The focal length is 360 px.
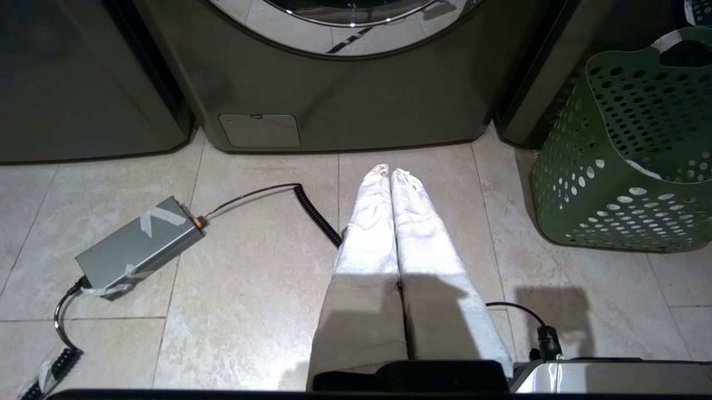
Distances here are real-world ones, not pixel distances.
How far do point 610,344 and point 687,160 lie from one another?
1.447 feet

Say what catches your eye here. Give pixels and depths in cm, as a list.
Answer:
- basket [612,194]: 56.6 cm

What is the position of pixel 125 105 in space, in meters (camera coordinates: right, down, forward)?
(-0.459, -0.194, 0.727)

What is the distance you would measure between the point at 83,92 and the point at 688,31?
1050 mm

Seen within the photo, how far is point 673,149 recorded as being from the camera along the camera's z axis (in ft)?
2.597

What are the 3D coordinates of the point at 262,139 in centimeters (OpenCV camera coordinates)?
(-20.7, -14.3, 81.6)

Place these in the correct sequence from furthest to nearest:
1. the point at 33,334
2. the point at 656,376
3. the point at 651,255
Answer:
the point at 651,255 > the point at 33,334 > the point at 656,376

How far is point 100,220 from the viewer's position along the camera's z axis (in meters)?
0.796

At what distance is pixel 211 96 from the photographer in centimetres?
70.7

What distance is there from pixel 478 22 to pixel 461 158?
13.75 inches

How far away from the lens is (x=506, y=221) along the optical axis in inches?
31.77

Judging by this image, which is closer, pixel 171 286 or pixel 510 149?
pixel 171 286

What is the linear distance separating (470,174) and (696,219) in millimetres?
407

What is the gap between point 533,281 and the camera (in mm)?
743

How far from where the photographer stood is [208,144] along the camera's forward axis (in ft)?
2.937

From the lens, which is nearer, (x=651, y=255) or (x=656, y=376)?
(x=656, y=376)

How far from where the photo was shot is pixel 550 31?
662 mm

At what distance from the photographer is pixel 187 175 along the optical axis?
85.2cm
